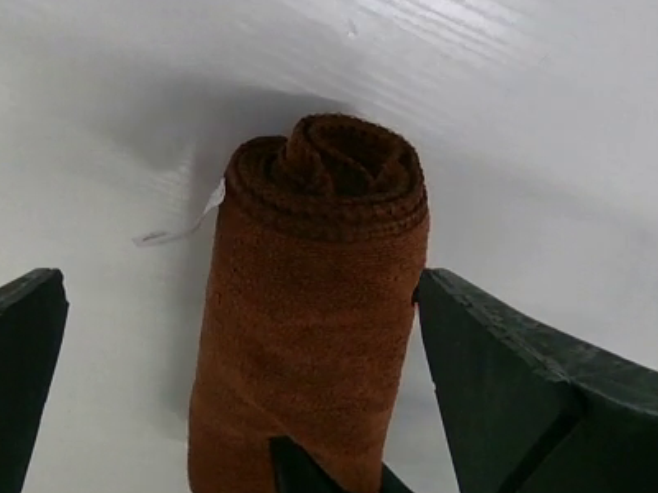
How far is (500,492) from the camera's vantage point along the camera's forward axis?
0.107 meters

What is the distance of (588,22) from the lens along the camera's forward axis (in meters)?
0.239

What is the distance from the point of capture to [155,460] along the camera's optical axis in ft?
0.968

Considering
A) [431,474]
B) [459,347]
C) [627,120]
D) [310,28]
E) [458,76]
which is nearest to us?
[459,347]

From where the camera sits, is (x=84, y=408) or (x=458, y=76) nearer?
(x=458, y=76)

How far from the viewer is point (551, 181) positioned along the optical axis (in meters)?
0.272

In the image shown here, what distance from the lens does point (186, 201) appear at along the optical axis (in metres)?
0.234

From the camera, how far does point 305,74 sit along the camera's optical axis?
0.222 metres

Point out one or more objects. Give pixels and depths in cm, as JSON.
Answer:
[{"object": "small white tag", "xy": [175, 229], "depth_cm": 23.9}]

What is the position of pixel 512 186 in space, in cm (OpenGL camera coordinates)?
(7.4, 2.5, -26.8)

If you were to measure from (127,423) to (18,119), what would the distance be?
0.143 metres

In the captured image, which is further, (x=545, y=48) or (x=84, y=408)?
(x=84, y=408)

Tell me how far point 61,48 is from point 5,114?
0.097 feet

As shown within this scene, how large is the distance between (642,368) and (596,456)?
0.066ft

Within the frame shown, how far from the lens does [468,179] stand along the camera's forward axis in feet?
0.856

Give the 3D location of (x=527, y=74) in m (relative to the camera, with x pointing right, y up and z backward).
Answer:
(0.073, 0.064, -0.244)

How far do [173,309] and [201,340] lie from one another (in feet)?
0.105

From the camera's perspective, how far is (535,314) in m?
0.307
